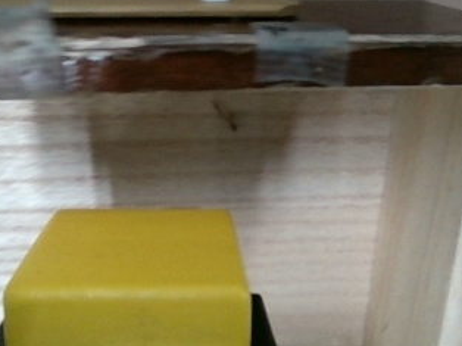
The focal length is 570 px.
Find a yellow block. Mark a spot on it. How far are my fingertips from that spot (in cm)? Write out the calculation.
Where the fingertips would meet: at (144, 324), depth ≈ 16.4 cm
Yellow block: at (127, 302), depth ≈ 12.5 cm
Ahead = object depth − fingertip depth = 12.5 − 16.4 = -3.9 cm
Right of the fingertips ≈ -0.1 cm
Down from the fingertips ≈ -1.9 cm
Distance = √(ahead² + right² + down²) = √((-3.9)² + (-0.1)² + (-1.9)²) = 4.3 cm
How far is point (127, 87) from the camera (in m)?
0.12
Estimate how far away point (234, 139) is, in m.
0.20
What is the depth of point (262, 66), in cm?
12.3
